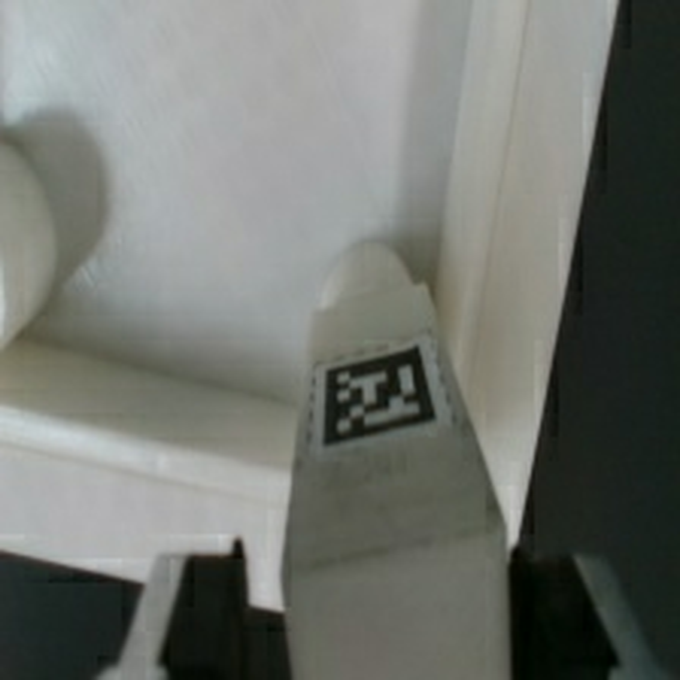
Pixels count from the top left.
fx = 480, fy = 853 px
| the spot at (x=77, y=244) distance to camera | 148 millimetres. |
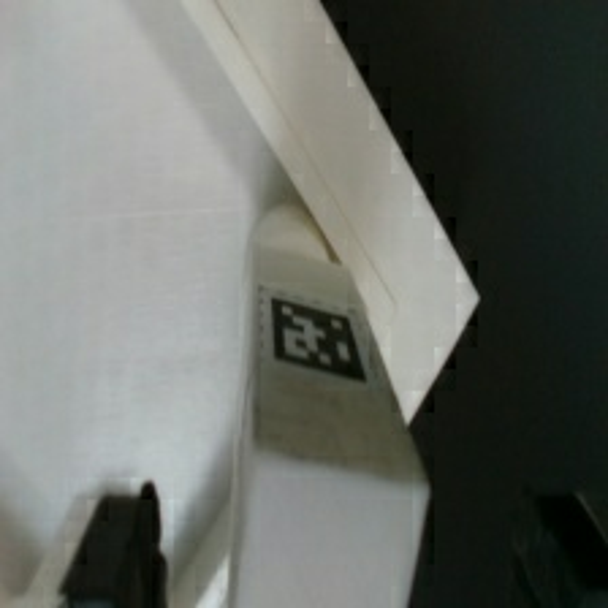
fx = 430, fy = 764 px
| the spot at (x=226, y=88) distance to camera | 151 millimetres. |
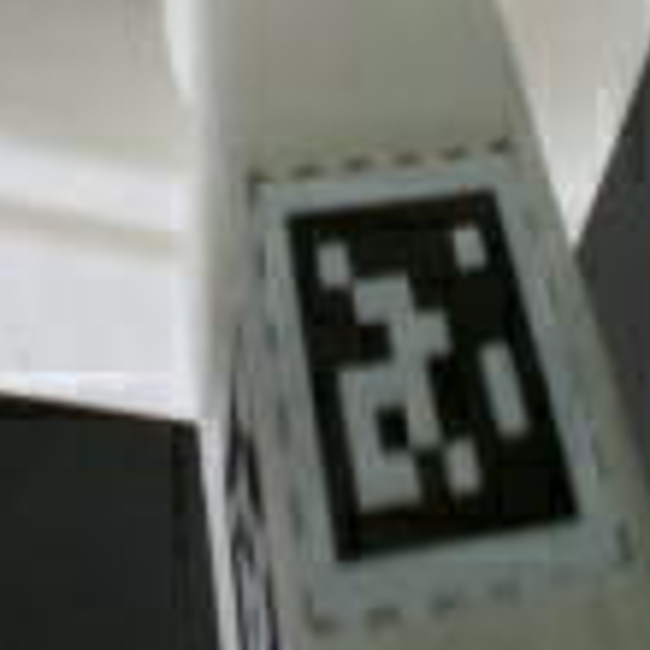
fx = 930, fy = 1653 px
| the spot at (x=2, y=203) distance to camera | 125 millimetres. |
